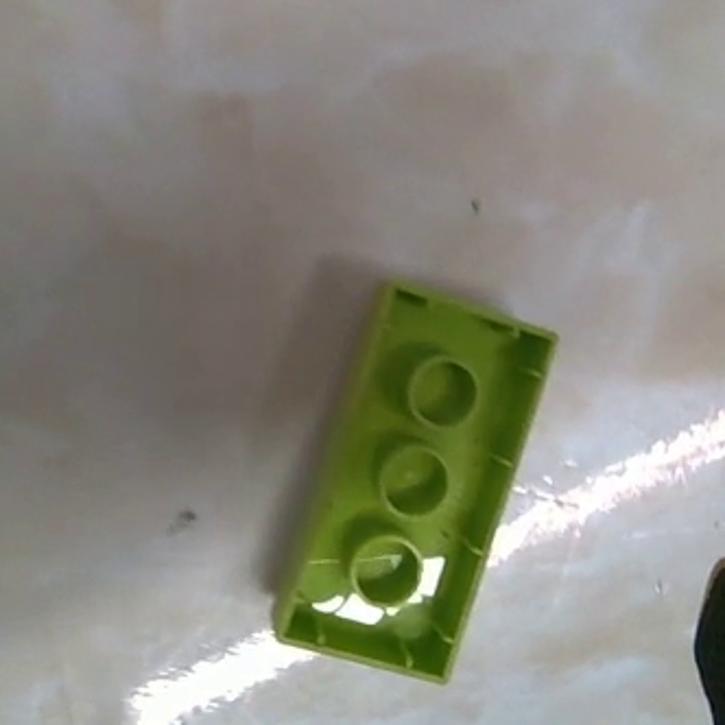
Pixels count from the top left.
[INFO] approach-axis distance from fingertips to the lime green lego at [418, 479]: 5.1 cm
[INFO] side offset from the jaws to the lime green lego at [418, 479]: Right: 2.0 cm
